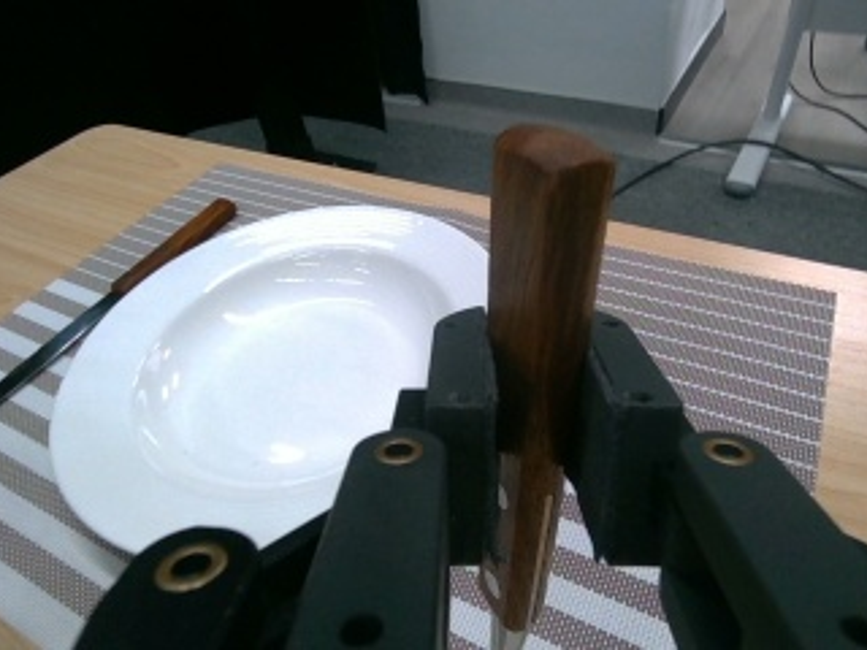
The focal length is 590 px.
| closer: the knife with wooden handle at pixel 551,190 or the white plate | the knife with wooden handle |
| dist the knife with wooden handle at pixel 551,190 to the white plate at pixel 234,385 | 251 millimeters |
